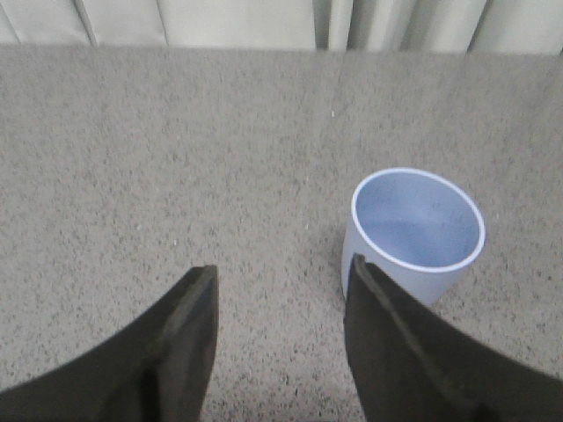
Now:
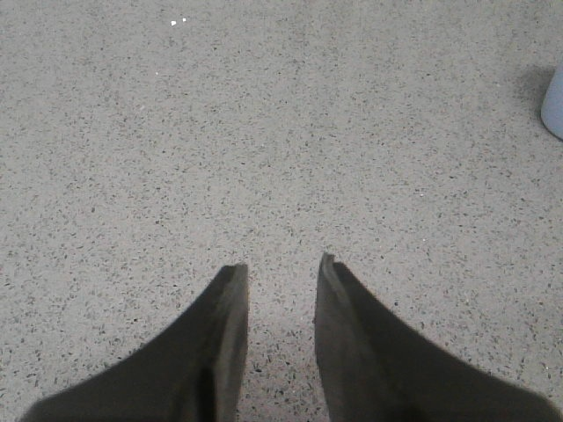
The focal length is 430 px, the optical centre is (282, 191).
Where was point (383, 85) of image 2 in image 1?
hidden
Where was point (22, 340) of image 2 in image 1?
out of view
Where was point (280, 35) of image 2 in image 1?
[281, 153]
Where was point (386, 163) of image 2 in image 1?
hidden
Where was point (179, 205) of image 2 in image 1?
hidden
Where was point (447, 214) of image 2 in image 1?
hidden
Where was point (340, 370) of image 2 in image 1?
on the gripper
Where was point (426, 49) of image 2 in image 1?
hidden
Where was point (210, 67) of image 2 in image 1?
[211, 184]
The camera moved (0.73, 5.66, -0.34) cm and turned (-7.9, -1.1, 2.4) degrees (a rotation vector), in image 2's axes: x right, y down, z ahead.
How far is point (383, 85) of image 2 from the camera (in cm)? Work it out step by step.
In image 1: hidden, so can't triangulate
Depth ≈ 39.6 cm
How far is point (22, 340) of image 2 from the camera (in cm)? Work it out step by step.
In image 1: out of view, so can't triangulate
Depth ≈ 26.3 cm
